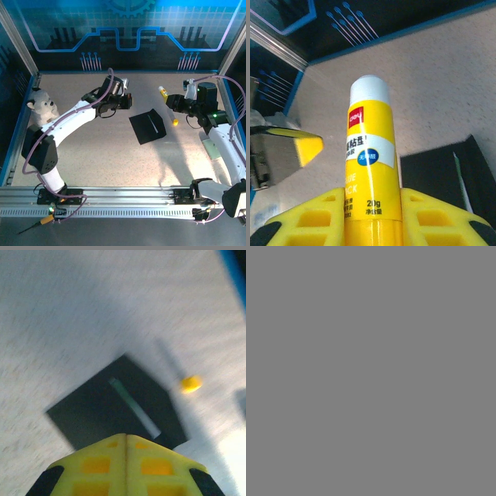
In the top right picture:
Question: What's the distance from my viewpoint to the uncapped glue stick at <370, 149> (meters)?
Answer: approx. 0.086m

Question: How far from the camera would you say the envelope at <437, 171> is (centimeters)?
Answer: approx. 34.6cm

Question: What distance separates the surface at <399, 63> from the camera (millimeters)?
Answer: approx. 516mm

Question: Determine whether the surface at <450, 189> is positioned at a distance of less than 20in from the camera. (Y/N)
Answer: Y

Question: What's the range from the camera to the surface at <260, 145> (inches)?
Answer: approx. 8.0in

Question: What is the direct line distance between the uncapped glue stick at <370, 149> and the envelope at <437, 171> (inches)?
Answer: approx. 11.5in

